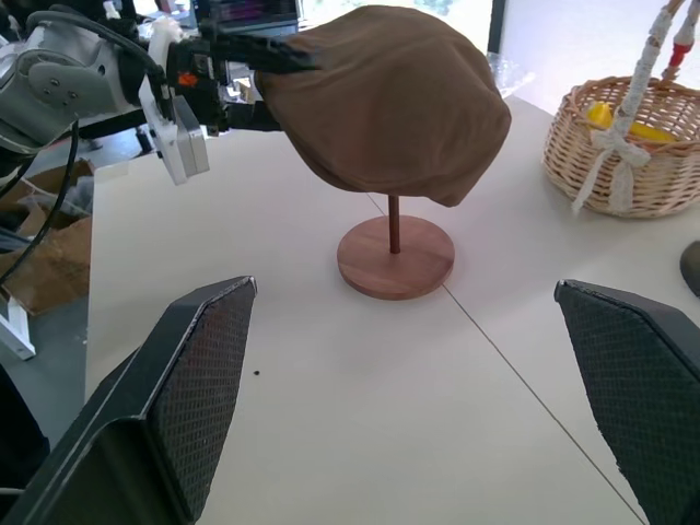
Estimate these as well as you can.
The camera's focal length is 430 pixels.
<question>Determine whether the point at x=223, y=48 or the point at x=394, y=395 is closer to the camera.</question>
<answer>the point at x=223, y=48</answer>
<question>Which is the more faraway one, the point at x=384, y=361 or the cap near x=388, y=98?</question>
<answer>the point at x=384, y=361</answer>
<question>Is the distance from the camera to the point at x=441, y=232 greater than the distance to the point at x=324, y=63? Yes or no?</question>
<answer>yes</answer>
